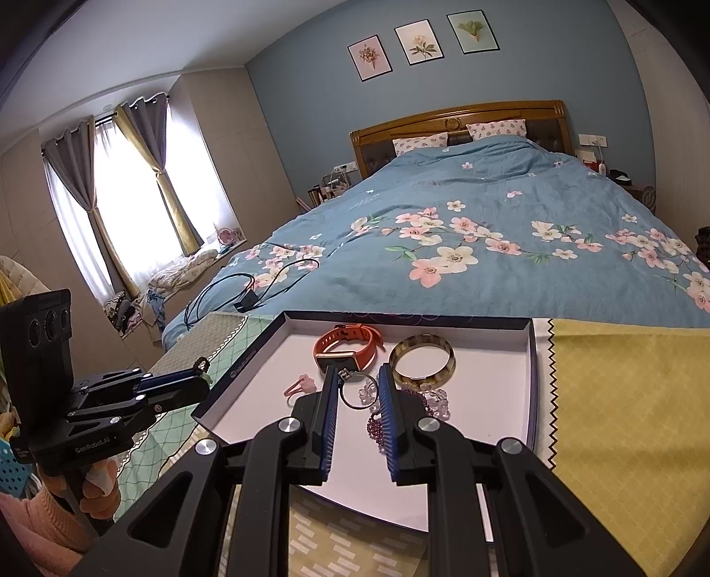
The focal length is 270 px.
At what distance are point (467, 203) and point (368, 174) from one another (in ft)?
5.388

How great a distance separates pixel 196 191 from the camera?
7.088 ft

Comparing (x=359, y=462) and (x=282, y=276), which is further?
(x=282, y=276)

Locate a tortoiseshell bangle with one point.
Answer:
(423, 361)

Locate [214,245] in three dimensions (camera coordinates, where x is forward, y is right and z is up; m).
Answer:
(2.364, -1.393, 0.610)

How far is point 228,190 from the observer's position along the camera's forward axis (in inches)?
84.55

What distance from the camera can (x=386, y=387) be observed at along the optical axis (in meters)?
0.104

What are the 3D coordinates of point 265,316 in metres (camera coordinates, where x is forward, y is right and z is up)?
(0.418, -0.145, -0.015)

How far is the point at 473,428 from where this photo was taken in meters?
0.177

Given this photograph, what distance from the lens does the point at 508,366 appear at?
209 mm

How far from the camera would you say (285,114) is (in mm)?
2225

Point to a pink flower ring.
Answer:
[298, 385]

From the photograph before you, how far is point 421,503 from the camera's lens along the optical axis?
0.143 meters

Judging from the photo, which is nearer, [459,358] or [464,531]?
[464,531]

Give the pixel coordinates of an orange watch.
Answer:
[346, 345]

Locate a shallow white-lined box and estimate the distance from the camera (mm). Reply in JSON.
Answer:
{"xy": [488, 337], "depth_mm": 232}

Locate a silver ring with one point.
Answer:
[357,391]

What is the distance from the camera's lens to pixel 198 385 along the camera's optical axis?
15.4 centimetres

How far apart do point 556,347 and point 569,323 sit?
3.1 cm

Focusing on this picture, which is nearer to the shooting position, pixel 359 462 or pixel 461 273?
pixel 359 462

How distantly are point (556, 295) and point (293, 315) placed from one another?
403 millimetres

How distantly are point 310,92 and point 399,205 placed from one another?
2125 mm
